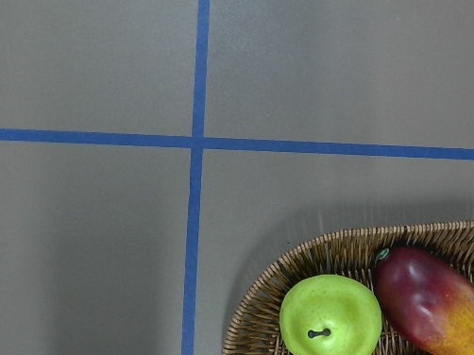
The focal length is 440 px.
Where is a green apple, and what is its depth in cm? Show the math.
Location: (330, 316)
Opposite edges: (282, 305), (378, 337)
Size in the image = sqrt((378 - 282)^2 + (337 - 305)^2) = 101 px
Actual size: about 7.3 cm
Distance = focal length * actual size / size in the image = 440 * 7.3 / 101 = 31.8 cm
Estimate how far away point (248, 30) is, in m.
0.38
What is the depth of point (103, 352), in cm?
35.5
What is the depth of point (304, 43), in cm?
38.7
